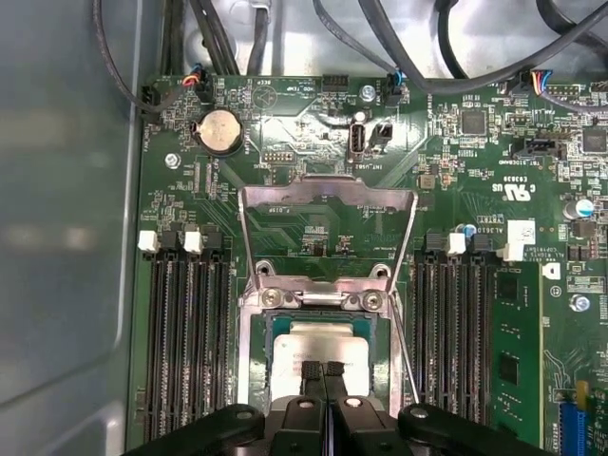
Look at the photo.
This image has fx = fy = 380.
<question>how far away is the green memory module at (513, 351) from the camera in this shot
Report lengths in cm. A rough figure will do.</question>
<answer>roughly 15 centimetres</answer>
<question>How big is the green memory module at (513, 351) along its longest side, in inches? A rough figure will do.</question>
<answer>roughly 3 inches</answer>
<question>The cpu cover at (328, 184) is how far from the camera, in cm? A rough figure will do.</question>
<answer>roughly 18 centimetres</answer>
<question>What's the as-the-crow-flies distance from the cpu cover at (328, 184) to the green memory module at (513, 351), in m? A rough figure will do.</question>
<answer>roughly 0.11 metres</answer>
